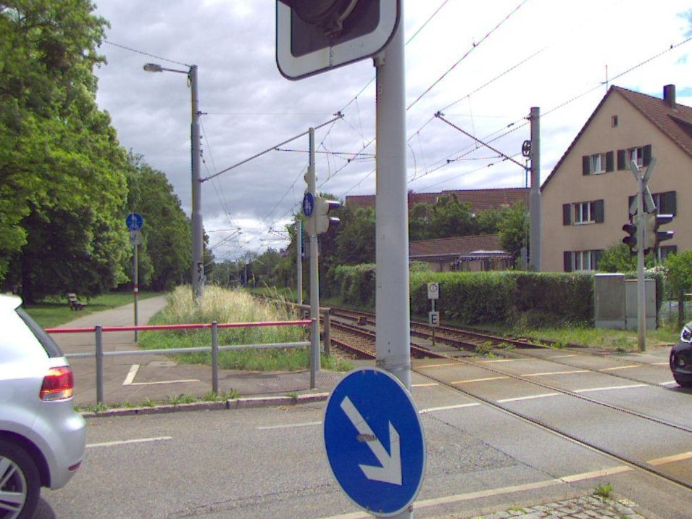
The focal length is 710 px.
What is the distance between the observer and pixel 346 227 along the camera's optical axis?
2305 inches

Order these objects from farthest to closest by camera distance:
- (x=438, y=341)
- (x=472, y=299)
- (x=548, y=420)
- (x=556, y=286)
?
1. (x=472, y=299)
2. (x=556, y=286)
3. (x=438, y=341)
4. (x=548, y=420)

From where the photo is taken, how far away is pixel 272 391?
960 centimetres

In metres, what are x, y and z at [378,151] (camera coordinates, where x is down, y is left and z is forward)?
(-0.42, -0.12, 2.94)

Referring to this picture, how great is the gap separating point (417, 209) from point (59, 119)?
4730 centimetres

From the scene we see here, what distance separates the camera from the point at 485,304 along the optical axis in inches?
1013

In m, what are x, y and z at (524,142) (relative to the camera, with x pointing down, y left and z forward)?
(-3.86, -6.12, 25.58)

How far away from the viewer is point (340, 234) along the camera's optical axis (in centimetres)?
5851

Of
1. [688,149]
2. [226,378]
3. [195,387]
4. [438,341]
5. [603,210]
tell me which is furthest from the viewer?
[603,210]

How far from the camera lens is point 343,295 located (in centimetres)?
5065

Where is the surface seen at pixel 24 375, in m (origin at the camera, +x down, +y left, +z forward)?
(0.66, 1.89, 4.02)

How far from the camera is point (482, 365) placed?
504 inches

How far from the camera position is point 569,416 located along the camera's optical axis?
8274 millimetres

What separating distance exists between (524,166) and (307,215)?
586 inches

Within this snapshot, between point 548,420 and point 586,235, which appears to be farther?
point 586,235

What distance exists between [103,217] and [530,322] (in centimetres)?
2467

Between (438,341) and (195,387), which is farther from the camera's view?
(438,341)

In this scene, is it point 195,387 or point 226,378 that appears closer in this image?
point 195,387

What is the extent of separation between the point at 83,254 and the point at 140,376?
2931 centimetres

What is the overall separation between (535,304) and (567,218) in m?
24.0

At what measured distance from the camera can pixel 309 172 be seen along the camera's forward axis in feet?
40.4

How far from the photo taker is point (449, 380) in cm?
1112

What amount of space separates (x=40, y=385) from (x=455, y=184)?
77.7 m
